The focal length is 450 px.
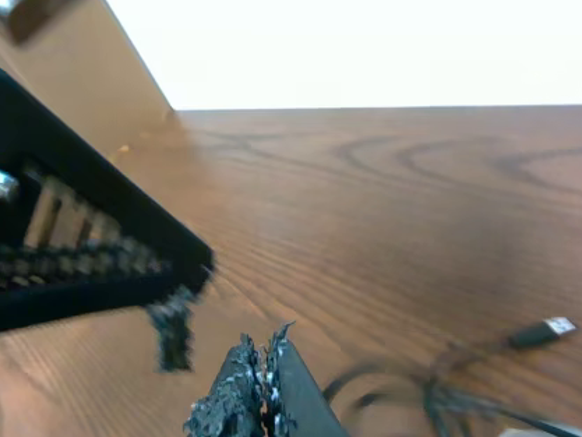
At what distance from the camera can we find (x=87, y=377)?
46.1 centimetres

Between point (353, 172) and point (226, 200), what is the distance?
17.5 centimetres

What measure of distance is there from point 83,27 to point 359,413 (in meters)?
0.809

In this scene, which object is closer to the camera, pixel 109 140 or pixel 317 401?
pixel 317 401

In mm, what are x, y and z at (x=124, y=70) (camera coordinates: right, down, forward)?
(-332, -296, 875)

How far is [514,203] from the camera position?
1.383 feet

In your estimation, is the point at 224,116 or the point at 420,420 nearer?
the point at 420,420

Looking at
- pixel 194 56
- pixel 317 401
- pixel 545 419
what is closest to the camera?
pixel 317 401

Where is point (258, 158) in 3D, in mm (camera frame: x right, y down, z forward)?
(-48, -88, 662)

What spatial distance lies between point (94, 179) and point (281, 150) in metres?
0.550

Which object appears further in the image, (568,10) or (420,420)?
(568,10)

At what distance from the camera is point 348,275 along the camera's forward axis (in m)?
0.431

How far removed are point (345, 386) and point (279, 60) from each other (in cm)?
50.5

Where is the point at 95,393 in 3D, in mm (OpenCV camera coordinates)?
(-198, 177, 439)

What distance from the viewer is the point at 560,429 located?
0.923 feet

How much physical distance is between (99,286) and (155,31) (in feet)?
2.669

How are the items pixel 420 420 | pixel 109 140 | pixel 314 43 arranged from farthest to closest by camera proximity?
pixel 109 140, pixel 314 43, pixel 420 420

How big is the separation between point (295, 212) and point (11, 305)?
1.438 ft

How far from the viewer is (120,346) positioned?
47.7 centimetres

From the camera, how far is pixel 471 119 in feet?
1.766

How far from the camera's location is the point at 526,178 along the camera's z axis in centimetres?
43.8

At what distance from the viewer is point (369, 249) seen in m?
0.446

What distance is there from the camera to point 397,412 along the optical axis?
1.055 feet
